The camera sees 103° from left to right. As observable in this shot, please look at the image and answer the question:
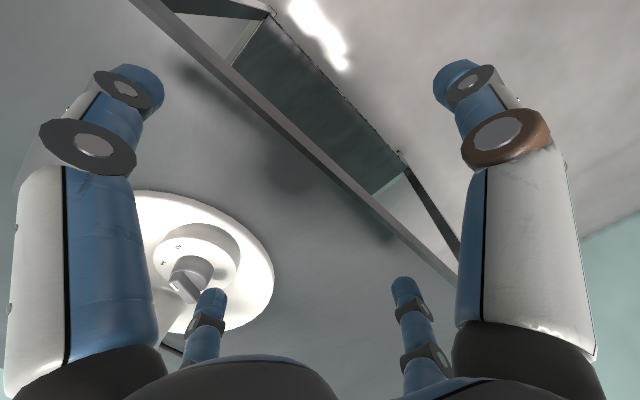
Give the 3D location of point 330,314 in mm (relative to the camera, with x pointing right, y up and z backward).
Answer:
(14, -148, -330)

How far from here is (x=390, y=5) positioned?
1.071m

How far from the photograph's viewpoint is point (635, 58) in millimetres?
1198

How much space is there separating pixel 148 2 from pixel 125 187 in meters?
0.155

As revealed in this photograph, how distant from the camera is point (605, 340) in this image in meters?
1.483

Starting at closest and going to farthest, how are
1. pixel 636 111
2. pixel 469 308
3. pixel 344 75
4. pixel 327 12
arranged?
pixel 469 308
pixel 327 12
pixel 344 75
pixel 636 111

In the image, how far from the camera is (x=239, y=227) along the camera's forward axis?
23.5cm

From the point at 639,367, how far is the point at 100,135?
7.674ft

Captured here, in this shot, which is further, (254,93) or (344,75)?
(344,75)

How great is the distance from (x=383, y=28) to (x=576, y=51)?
909 millimetres

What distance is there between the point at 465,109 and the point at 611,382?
2.237m

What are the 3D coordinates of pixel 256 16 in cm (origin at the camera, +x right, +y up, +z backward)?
(-19.4, 56.1, -78.1)

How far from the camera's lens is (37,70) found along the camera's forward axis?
16.7 cm

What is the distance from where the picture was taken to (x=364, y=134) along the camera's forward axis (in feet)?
3.846

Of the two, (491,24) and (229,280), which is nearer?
(229,280)

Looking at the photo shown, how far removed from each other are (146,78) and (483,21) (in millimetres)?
1457

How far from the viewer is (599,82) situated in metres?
1.255

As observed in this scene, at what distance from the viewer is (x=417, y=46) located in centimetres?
115.6

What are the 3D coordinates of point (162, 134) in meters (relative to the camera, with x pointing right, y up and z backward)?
(-0.119, 0.049, -0.193)

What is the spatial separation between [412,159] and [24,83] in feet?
4.922

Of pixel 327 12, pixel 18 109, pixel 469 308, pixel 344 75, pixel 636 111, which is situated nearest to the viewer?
pixel 469 308

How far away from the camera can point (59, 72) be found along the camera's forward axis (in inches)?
6.62

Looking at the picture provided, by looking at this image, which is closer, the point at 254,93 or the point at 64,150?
the point at 64,150
